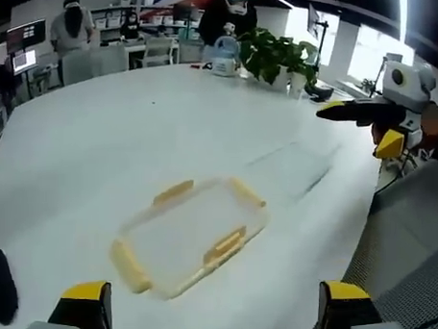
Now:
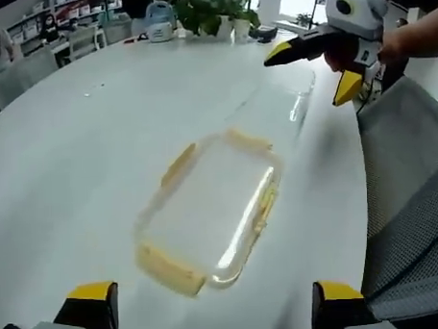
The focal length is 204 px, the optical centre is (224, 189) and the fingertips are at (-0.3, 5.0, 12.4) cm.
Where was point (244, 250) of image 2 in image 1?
[190, 277]
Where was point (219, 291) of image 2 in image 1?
[158, 300]
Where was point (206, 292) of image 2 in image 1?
[148, 296]
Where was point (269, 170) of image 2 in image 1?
[243, 224]
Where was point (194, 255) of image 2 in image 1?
[152, 265]
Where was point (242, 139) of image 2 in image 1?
[240, 190]
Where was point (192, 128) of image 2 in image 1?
[211, 164]
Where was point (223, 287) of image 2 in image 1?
[163, 298]
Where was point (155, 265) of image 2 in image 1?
[119, 257]
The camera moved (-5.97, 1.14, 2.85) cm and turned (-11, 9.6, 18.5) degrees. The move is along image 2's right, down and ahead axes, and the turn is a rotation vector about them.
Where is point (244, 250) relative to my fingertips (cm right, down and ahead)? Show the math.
Match in image 1: (190, 277)
Lens distortion: small
Without the rotation = (190, 277) rotated by (11, -9.6, -18.5) degrees = (181, 247)
Disparity in x = 181 - 244 = -63 px
Pixels from centre = 181 - 224 = -43 px
Depth = (focal length * move right - pixels from centre * move ahead) / disparity = (204 * (-5.97) - (-43) * 2.85) / (-63) = (-1217.88 - (-122.55)) / (-63) = -1095.33 / (-63) = 17.4 cm
Right of the camera ~ 1.8 cm
Down from the camera ~ 5.4 cm
From the fingertips = (right, down, depth) - fingertips = (1.8, 5.4, 17.4) - (-0.3, 5.0, 12.4) = (2.1, 0.4, 5.0) cm
Is that point where the fingertips would close? no
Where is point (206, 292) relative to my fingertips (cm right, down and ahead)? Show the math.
Match in image 1: (148, 296)
Lens distortion: too large to triangulate
Depth by eye ~ 15.1 cm
Right of the camera ~ -1.4 cm
Down from the camera ~ 8.4 cm
From the fingertips = (right, down, depth) - fingertips = (-1.4, 8.4, 15.1) - (-0.3, 5.0, 12.4) = (-1.1, 3.4, 2.7) cm
Is that point where the fingertips would close? no
